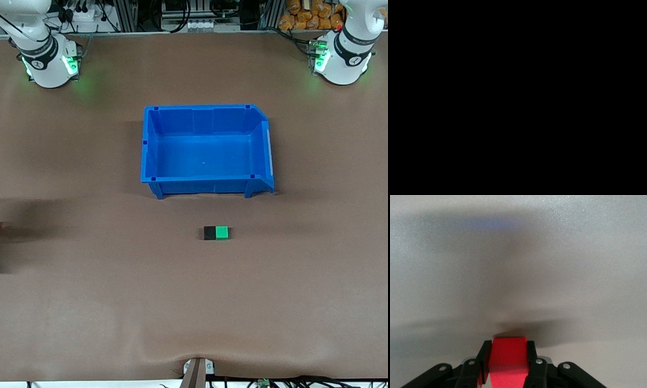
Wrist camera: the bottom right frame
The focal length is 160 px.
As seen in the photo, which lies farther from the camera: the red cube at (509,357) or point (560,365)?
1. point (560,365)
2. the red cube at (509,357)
2
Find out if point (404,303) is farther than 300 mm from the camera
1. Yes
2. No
2
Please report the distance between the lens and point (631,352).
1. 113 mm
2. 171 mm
2
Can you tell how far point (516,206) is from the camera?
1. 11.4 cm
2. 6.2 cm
1
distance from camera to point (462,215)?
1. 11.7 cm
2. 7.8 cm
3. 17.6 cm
1
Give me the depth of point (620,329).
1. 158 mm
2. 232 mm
1
